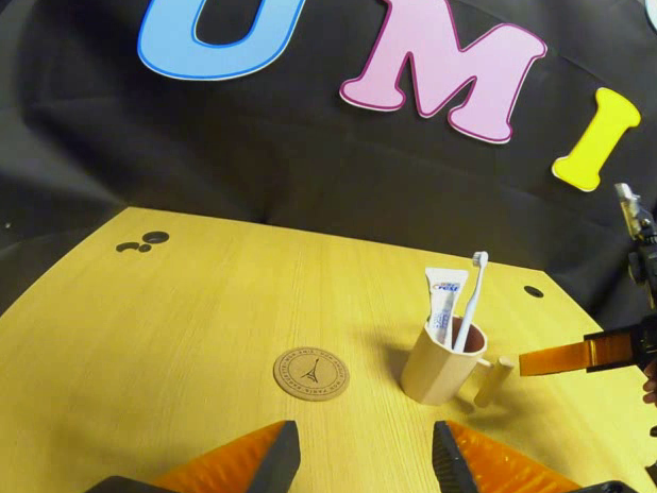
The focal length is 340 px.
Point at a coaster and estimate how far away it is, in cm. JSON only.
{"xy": [309, 373], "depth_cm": 38.0}
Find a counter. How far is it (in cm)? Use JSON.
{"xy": [140, 333], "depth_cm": 35.0}
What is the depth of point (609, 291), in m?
0.876
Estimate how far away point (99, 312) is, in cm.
34.8
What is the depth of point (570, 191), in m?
0.703
